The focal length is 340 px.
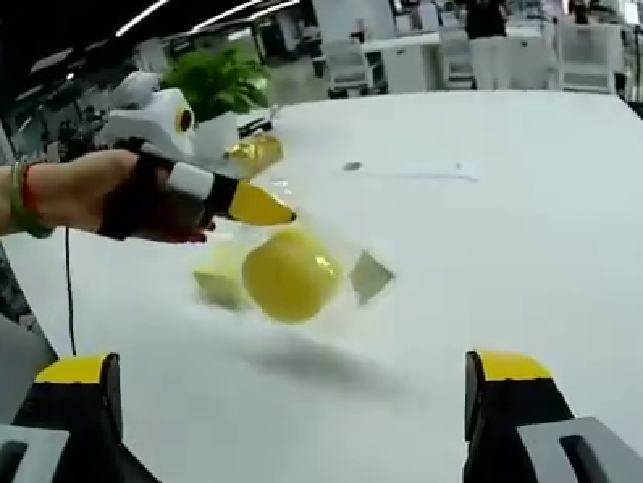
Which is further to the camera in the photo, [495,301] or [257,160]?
[257,160]

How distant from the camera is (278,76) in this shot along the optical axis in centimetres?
495.6

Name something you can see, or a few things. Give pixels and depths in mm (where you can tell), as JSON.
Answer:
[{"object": "white tabletop", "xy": [548, 246], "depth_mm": 350}, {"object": "clear plastic bag", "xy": [330, 278]}, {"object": "rounded yellow silicone block", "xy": [289, 277], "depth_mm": 256}]

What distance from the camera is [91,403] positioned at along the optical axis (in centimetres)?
6.9

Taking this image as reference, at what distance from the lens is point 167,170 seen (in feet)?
0.784

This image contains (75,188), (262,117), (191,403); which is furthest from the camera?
(262,117)

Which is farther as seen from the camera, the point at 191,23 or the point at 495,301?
the point at 191,23

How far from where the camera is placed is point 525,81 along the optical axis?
2349 millimetres

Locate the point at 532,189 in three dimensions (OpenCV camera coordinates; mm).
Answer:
(327, -71, 450)

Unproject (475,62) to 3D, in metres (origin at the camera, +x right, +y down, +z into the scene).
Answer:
(1.319, -1.438, 2.338)

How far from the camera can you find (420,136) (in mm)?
724

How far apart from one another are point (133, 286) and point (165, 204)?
316 millimetres

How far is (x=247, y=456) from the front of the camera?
0.243m

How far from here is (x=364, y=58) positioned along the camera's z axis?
10.109 ft

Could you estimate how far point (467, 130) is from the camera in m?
0.697

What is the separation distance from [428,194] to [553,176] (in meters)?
0.223

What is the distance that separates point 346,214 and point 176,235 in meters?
0.302

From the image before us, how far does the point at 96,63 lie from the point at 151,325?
611.8 centimetres
